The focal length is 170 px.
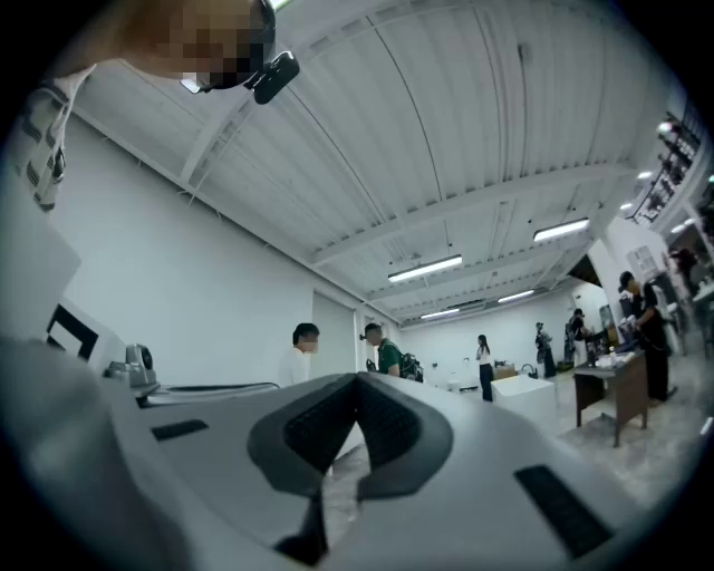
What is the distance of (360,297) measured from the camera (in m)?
3.633

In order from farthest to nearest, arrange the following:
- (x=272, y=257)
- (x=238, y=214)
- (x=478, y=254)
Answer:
(x=478, y=254) > (x=272, y=257) > (x=238, y=214)

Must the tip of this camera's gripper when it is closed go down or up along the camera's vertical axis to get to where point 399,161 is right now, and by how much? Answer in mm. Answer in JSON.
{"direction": "up", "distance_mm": 1250}

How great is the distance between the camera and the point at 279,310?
1.961 metres

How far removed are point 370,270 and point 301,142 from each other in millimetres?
2244

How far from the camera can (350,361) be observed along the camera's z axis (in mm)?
3333

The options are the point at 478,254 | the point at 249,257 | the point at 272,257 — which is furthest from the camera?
the point at 478,254

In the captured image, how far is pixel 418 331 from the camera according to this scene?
520.3cm

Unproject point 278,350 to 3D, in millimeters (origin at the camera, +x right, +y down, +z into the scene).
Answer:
(-939, 720, 1796)

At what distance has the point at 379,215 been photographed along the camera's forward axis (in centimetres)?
191.2

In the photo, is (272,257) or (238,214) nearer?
(238,214)

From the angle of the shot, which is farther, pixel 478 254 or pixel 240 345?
pixel 478 254

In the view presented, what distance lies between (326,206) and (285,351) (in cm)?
175.5

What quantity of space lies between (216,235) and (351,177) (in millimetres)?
1499

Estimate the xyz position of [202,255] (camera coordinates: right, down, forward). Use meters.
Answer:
(-1.486, -0.316, 1.247)

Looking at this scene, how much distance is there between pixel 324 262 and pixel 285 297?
2.412 feet

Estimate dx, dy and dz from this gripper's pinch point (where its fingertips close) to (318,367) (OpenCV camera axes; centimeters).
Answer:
(-62.7, 117.9, 236.6)

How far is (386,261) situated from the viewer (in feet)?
9.170

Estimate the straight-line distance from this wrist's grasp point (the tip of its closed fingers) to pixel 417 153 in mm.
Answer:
1814

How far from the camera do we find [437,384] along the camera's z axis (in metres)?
4.434

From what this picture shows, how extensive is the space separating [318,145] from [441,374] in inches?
227.31

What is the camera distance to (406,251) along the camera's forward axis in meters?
2.557

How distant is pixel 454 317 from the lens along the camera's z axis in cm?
465.9

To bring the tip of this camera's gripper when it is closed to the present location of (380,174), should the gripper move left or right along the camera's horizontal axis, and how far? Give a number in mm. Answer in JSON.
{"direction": "right", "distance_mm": 223}

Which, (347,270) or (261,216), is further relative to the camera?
(347,270)

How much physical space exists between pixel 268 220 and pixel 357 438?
9.994ft

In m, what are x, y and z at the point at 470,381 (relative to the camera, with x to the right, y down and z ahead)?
(3.285, 2.744, 4.077)
